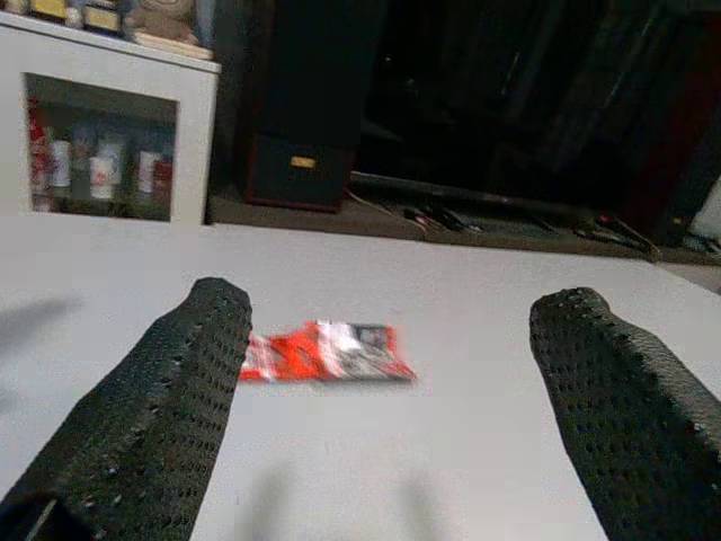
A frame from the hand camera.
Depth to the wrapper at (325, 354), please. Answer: Looks like 31.2cm.
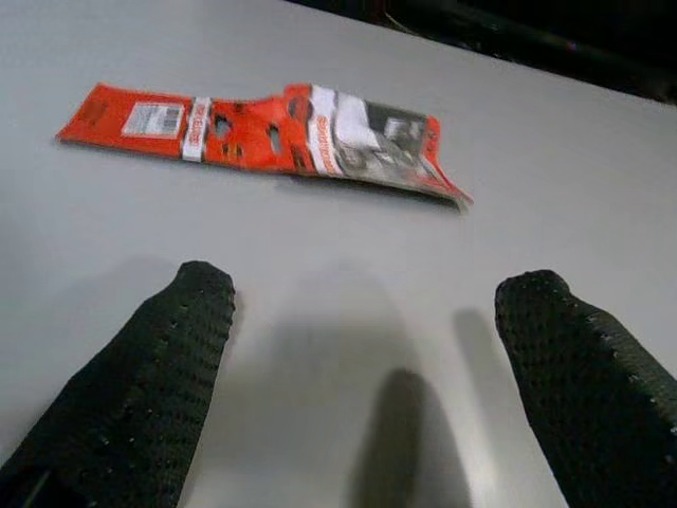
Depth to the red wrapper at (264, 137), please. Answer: Looks like 16.1cm.
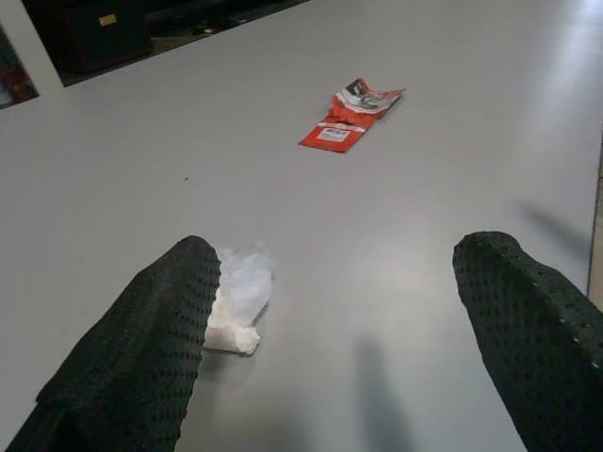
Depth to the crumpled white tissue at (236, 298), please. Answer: Looks like 19.5cm.
